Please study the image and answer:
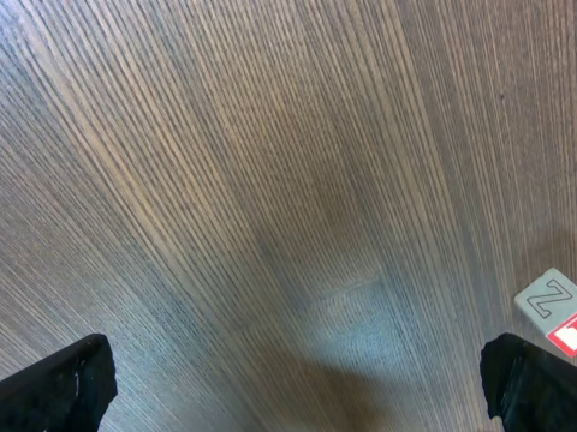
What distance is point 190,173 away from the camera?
0.172 metres

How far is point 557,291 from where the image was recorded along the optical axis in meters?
0.206

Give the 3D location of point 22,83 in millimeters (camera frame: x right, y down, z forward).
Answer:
(-100, -50, 150)

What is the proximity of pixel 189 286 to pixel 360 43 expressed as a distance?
138 millimetres

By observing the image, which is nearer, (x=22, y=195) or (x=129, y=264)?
(x=22, y=195)

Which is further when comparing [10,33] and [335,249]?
[335,249]

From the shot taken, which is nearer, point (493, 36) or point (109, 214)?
point (493, 36)

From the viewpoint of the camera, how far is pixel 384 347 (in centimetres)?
23.1

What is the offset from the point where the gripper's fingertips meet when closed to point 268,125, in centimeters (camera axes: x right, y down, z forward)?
(-1.2, -7.2, 7.0)

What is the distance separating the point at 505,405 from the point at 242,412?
0.194m

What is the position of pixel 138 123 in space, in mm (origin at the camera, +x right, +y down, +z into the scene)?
(-60, -38, 160)

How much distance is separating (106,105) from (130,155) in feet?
0.071

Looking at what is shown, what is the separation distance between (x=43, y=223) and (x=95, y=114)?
57 mm

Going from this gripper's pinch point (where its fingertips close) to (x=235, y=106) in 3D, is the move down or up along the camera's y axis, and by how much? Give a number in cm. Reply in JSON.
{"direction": "up", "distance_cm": 7.9}

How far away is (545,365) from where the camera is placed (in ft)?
0.242

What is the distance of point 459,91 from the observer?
0.166 m

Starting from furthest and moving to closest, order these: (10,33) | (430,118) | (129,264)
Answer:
(129,264) → (430,118) → (10,33)

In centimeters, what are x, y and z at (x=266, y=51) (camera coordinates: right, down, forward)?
(-0.9, -6.4, 15.2)

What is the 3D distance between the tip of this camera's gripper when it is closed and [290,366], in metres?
0.147

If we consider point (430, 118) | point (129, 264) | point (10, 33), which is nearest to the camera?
point (10, 33)

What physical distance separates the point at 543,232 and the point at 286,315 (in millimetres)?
146

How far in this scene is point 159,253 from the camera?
189 millimetres

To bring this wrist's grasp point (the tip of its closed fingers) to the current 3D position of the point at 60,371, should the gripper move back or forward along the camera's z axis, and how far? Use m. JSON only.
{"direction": "back", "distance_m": 0.018}

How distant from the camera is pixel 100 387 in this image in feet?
0.299

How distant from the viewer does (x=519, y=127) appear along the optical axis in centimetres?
17.5

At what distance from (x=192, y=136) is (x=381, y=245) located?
10.5cm

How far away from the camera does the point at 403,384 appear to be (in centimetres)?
24.8
